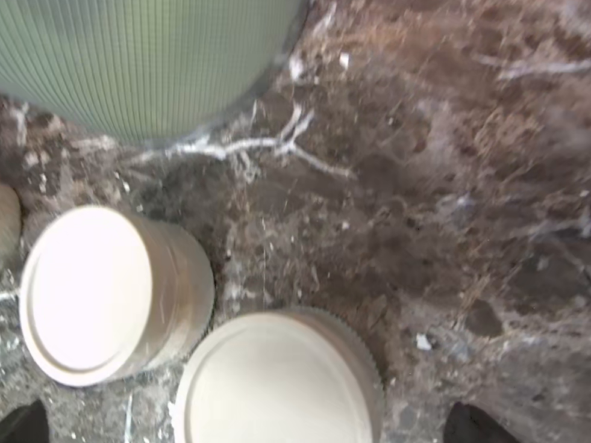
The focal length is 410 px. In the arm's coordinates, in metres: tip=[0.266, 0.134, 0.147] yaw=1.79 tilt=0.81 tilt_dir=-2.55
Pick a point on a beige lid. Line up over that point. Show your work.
Beige lid: at (277, 402)
Where the gripper would land: (303, 386)
Error right in the picture ~ -0.011 m
Error up in the picture ~ -0.007 m
Picture right, in the arm's axes = (cos(yaw), sin(yaw)) = (cos(1.79), sin(1.79)) = (-0.217, 0.976)
Picture up, in the arm's axes = (-sin(yaw), cos(yaw)) = (-0.976, -0.217)
Move = error right * picture right + error up * picture up = -0.011 * (-0.217, 0.976) + (-0.007) * (-0.976, -0.217) = (0.009, -0.009) m
Target = tip + move = (0.266, 0.134) + (0.009, -0.009) = (0.275, 0.125) m
Distance to move = sqrt(0.009**2 + (-0.009)**2) = 0.013 m
Lined up before moving (within 0.02 m)? 0.013 < 0.02, so yes
